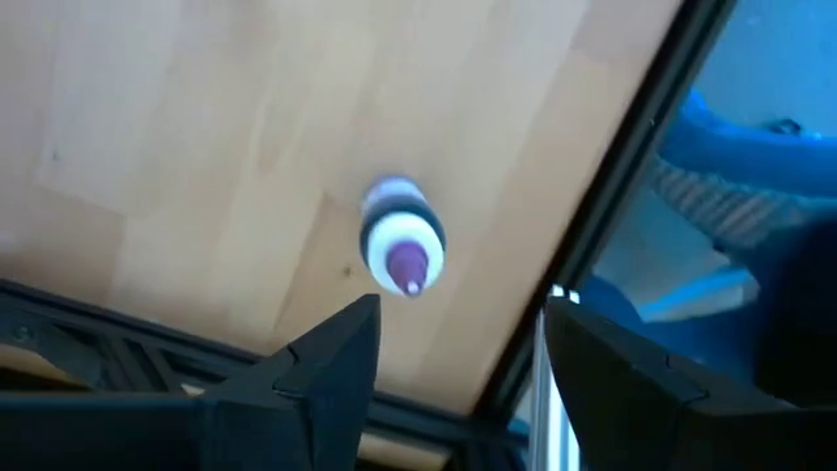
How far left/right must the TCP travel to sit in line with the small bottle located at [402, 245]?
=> left by 1.7 centimetres
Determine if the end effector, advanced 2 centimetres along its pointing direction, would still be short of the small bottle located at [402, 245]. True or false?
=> true
